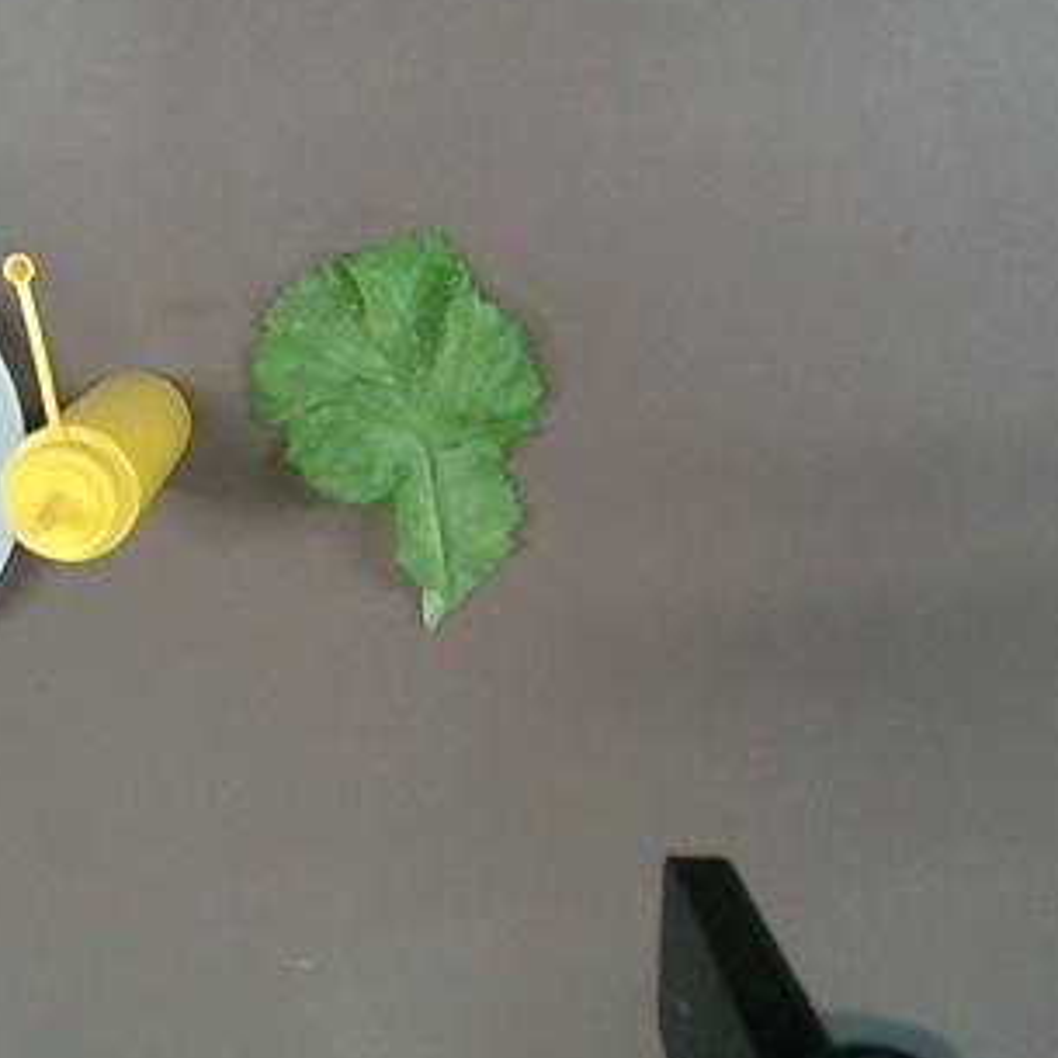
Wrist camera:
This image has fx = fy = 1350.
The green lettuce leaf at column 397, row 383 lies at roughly 22 inches from the camera.
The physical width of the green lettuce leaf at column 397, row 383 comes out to 6 inches.
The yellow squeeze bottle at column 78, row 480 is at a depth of 17 inches.
